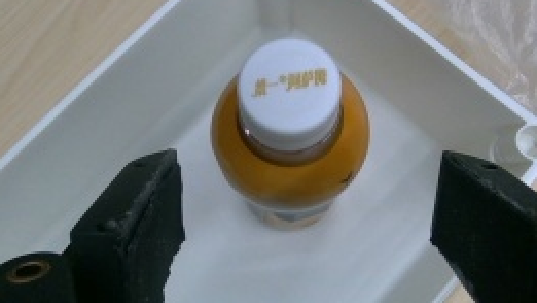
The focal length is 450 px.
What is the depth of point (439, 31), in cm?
30.7
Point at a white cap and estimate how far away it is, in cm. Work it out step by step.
Position in the image: (289, 87)
Endpoints: (289, 40), (289, 151)
Size in the image = 151 − 40 = 111 px
Real size ≈ 3.3 cm
Depth = focal length × real size ÷ size in the image = 450 × 3.3 ÷ 111 = 13.4 cm
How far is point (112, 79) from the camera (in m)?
0.23
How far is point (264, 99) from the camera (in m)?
0.13
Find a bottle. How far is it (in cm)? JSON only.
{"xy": [289, 118], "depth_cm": 12.6}
